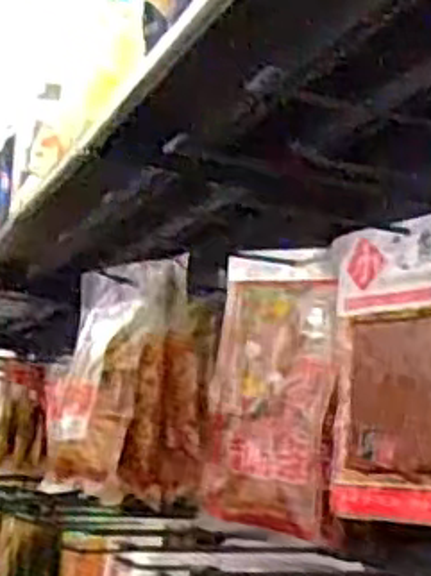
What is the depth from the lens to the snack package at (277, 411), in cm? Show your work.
Edge pixels: (281, 250), (261, 527)
Actual span parallel to the image plane ≈ 27.1 cm
Apparent span = √((281 - 261)² + (527 - 250)²) = 278 px
Focal length ≈ 1010 px
Depth = focal length · actual span / apparent span = 1010 · 27.1 / 278 = 98.5 cm
